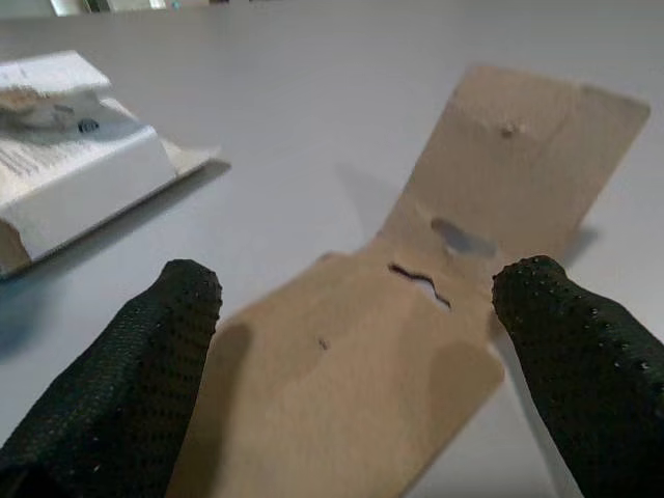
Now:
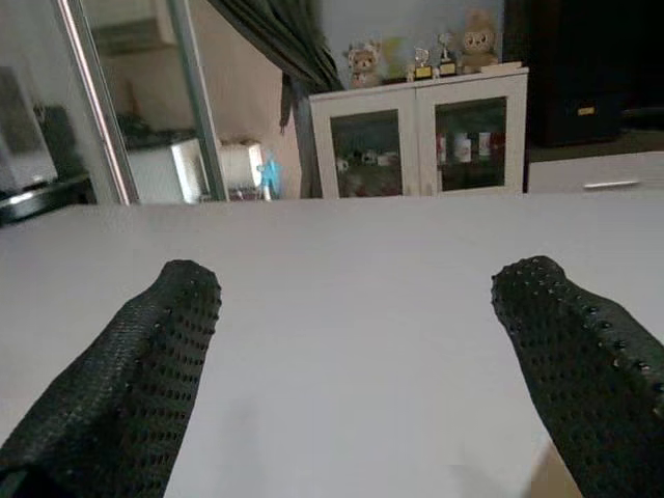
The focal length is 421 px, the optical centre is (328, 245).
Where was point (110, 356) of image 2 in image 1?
on the gripper
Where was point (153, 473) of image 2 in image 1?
on the gripper
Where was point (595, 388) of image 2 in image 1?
on the gripper
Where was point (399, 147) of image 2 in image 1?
out of view
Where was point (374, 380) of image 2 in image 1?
[277, 134]
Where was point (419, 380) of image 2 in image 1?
[332, 129]
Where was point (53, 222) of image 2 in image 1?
out of view
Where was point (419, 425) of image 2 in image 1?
[329, 164]
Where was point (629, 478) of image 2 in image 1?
on the gripper
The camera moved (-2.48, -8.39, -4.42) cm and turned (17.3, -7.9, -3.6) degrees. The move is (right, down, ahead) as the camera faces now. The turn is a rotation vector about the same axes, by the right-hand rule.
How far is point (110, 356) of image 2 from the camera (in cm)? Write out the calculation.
Match in image 1: it moves with the camera, so can't triangulate
Depth ≈ 6.5 cm
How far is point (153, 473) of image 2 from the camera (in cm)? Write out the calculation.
Match in image 1: it moves with the camera, so can't triangulate
Depth ≈ 6.9 cm
